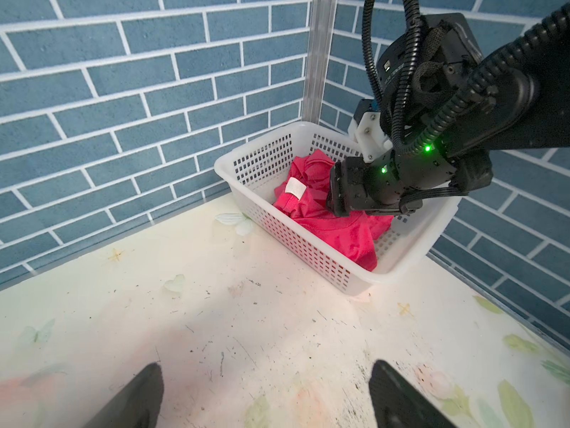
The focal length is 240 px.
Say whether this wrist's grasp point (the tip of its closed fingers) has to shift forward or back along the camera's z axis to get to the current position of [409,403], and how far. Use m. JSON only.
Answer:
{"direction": "back", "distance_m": 0.021}

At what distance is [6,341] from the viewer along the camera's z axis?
0.287 m

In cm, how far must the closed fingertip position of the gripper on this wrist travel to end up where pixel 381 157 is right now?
23.9

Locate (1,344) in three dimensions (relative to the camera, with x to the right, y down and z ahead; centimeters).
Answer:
(-39.0, 16.5, 28.4)

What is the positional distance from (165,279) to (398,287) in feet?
1.266

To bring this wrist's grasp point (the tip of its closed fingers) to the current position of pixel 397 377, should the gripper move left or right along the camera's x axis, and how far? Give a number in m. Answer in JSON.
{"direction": "right", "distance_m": 0.046}

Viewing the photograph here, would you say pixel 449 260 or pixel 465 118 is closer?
pixel 465 118

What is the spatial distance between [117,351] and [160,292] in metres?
0.091

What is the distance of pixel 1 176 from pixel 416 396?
511 millimetres

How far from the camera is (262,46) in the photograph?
1.549ft

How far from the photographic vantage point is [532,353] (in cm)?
35.0

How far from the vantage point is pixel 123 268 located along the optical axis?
383 millimetres

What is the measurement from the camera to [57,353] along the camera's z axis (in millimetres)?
284

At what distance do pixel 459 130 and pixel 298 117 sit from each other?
48.9 cm

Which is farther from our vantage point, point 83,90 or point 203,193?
point 203,193

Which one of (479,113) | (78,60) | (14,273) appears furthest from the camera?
(14,273)

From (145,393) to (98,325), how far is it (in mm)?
345

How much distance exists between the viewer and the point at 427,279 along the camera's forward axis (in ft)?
1.386

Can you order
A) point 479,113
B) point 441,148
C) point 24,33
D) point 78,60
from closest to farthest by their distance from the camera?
point 479,113
point 441,148
point 24,33
point 78,60

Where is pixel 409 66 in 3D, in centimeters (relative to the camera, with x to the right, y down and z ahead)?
(10.0, -11.2, 21.5)

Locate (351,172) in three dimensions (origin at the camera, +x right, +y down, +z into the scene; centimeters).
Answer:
(7.9, -4.5, 30.3)

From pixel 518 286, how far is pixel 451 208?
0.186 m

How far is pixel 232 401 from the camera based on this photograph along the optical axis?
0.885 ft

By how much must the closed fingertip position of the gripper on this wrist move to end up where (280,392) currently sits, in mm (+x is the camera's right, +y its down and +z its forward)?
(3, 149, 193)

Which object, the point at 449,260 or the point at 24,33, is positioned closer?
the point at 24,33

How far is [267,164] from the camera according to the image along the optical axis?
54.1cm

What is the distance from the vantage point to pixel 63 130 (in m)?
0.332
